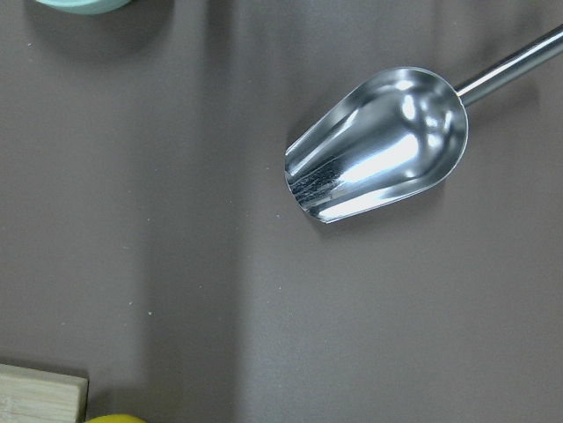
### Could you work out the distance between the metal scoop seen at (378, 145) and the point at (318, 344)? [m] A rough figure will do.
Just about 0.18 metres.

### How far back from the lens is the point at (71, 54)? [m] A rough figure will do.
Approximately 0.36 metres.

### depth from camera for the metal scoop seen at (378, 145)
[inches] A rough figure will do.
The metal scoop seen at (378, 145) sits about 13 inches away.

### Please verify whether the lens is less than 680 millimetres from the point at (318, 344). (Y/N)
Y

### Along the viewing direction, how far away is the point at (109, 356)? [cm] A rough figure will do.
I'd estimate 37 centimetres.

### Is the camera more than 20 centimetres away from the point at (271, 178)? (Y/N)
Y

